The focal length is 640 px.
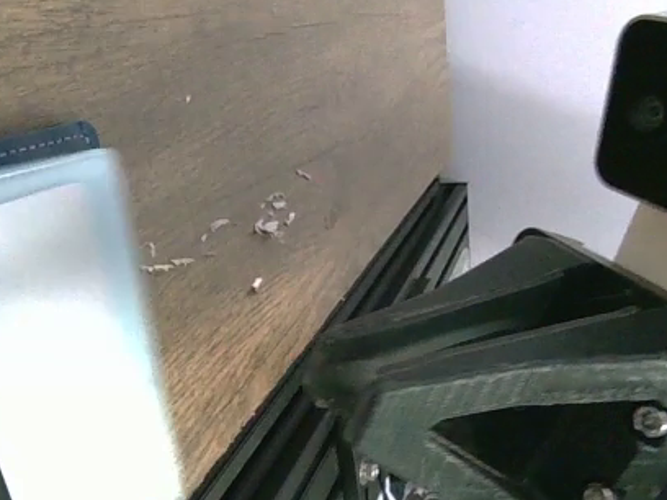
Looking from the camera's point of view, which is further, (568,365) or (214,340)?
(214,340)

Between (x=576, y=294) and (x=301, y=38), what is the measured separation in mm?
177

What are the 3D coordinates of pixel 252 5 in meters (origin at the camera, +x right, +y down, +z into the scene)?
(-0.031, -0.091, 0.247)

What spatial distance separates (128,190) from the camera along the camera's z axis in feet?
0.585

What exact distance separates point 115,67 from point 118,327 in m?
0.072

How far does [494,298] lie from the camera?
154 mm

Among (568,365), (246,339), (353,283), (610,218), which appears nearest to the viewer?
(568,365)

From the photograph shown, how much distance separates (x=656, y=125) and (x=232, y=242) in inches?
5.47

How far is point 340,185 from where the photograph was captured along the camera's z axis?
0.339 meters

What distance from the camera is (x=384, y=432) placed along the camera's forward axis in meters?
0.116

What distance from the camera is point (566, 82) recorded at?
60.5 centimetres

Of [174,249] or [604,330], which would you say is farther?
[174,249]

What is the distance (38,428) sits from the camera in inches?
5.12

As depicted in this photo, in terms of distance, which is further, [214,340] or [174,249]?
[214,340]

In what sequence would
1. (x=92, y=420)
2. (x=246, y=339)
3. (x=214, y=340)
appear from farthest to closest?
(x=246, y=339) → (x=214, y=340) → (x=92, y=420)

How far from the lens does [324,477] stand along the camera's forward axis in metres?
0.312

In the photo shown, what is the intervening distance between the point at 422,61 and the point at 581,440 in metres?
0.402

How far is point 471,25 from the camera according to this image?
610mm

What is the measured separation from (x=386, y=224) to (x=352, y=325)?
288 mm

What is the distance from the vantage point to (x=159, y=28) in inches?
7.58

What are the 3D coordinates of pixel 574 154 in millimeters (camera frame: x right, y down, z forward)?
(227, -89, 626)

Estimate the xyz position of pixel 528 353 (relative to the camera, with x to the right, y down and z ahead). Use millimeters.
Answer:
(38, 20, 125)
